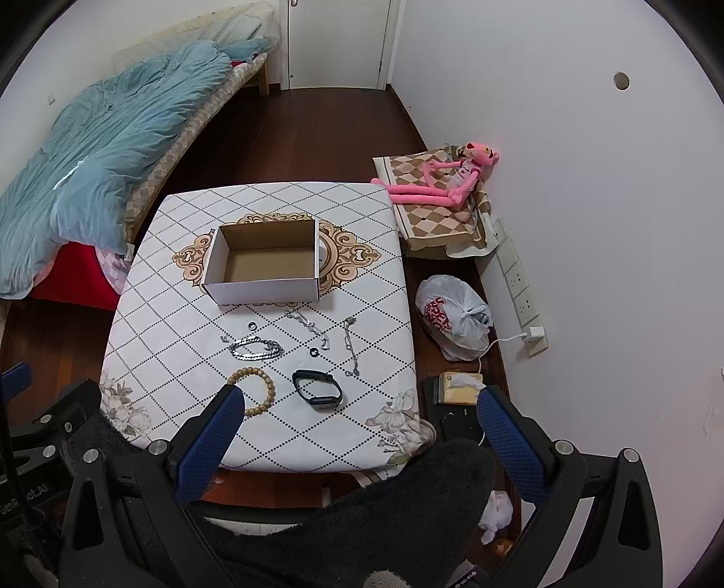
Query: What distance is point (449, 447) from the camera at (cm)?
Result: 39.0 centimetres
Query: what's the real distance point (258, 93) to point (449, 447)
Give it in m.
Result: 2.726 metres
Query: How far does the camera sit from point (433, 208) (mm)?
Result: 893 millimetres
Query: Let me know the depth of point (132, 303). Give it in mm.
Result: 408 millimetres
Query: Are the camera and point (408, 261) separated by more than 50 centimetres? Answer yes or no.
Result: yes
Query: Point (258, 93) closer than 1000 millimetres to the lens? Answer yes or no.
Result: no
